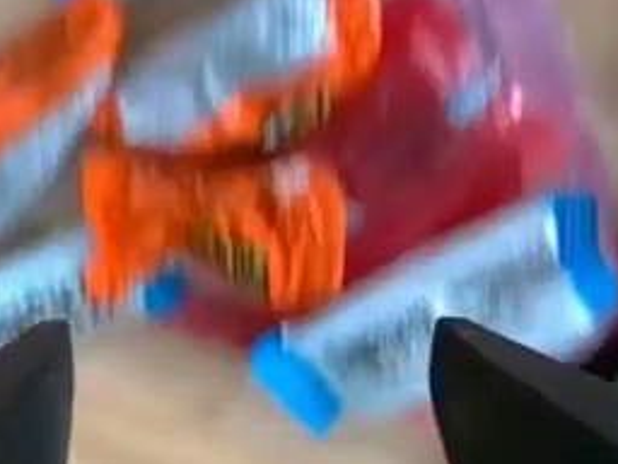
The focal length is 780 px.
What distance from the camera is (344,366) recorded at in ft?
0.688

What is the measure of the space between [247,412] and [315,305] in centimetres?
5.6

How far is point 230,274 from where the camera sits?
0.642 ft

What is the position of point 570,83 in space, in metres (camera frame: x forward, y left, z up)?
(0.215, -0.067, 0.039)

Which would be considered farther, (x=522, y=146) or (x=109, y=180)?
(x=522, y=146)

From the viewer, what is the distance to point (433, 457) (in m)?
0.258

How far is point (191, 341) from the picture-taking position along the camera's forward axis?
225mm

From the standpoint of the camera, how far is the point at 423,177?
0.197m

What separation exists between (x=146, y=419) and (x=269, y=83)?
0.112 m

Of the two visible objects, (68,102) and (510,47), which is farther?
(510,47)

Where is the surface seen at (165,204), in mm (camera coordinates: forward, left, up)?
(186, 35, 7)

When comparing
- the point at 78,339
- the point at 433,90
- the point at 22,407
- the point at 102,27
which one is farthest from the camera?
the point at 78,339

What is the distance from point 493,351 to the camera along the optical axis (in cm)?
9.8

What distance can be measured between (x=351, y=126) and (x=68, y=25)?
70 mm

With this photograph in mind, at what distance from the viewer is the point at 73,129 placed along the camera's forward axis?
17.5cm

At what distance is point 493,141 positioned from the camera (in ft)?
0.661

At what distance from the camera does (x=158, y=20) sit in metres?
0.190

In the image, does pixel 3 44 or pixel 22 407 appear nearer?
pixel 22 407

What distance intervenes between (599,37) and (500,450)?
152 millimetres

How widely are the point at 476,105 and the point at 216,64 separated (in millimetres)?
65

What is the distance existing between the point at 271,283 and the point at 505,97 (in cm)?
7.4

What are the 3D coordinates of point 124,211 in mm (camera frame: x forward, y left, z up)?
(186, 45, 5)

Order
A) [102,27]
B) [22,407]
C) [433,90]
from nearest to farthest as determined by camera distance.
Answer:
[22,407], [102,27], [433,90]
